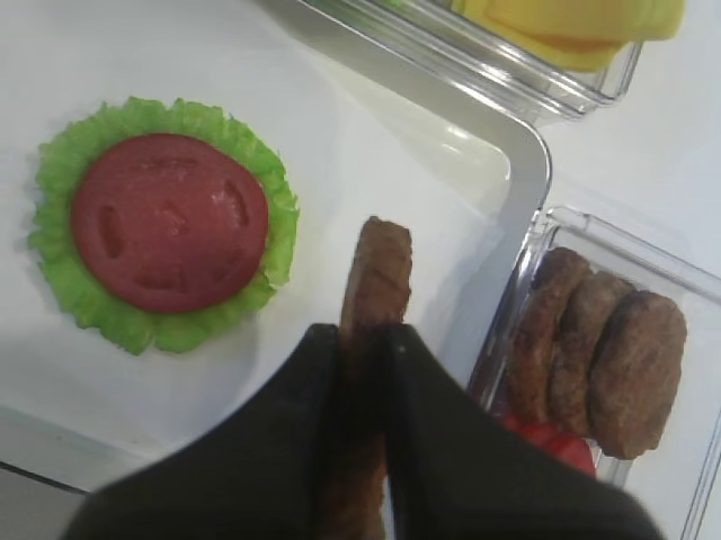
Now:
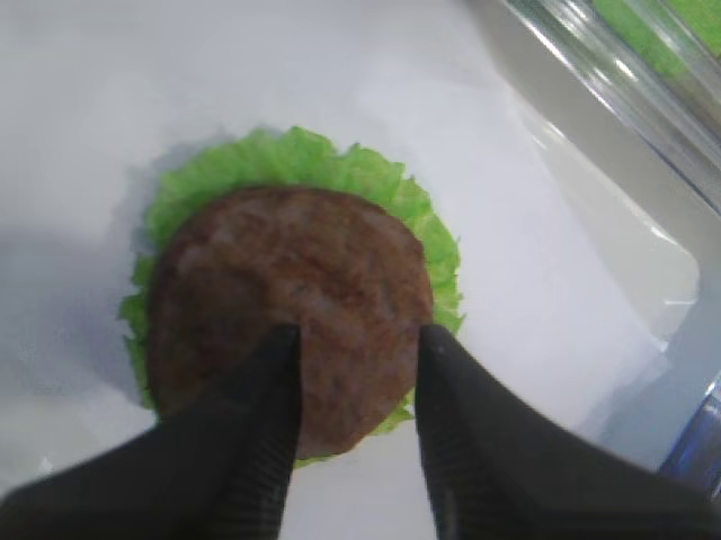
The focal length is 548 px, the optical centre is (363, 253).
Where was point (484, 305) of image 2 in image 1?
[329, 211]
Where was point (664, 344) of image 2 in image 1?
[493, 221]
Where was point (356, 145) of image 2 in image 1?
[184, 99]
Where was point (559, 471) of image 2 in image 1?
on the gripper
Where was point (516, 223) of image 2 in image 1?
[341, 144]
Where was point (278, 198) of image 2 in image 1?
[123, 140]
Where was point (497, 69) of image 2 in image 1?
[294, 32]
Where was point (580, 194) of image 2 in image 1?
[389, 114]
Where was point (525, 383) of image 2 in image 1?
hidden
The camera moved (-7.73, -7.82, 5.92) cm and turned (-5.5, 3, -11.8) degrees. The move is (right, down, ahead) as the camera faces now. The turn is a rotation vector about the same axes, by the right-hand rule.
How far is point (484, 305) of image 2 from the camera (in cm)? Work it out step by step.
Match in image 1: (329, 211)
Lens distortion: small
Without the rotation = (329, 211) rotated by (5.5, -3, 11.8) degrees = (315, 148)
Parallax in x = 315 - 484 = -169 px
Pixels from centre = 315 - 363 = -48 px
Depth = (focal length × move right - pixels from centre × move ahead) / parallax = (548 × (-7.73) - (-48) × 5.92) / (-169) = (-4236.04 - (-284.16)) / (-169) = -3951.88 / (-169) = 23.4 cm
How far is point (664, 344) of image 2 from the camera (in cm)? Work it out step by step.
Match in image 1: (493, 221)
Lens distortion: small
Without the rotation = (493, 221) rotated by (5.5, -3, 11.8) degrees = (473, 193)
Parallax in x = 473 - 664 = -191 px
Pixels from centre = 473 - 363 = 110 px
Depth = (focal length × move right - pixels from centre × move ahead) / parallax = (548 × (-7.73) - 110 × 5.92) / (-191) = (-4236.04 - 651.2) / (-191) = -4887.24 / (-191) = 25.6 cm
